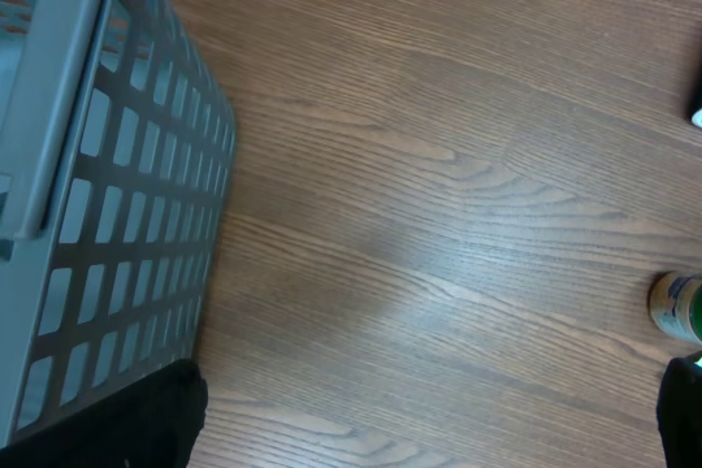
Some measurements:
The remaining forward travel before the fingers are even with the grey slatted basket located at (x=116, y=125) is 10.3cm.
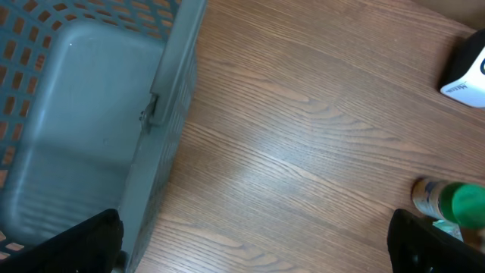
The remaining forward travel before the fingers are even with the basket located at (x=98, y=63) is 34.7cm.
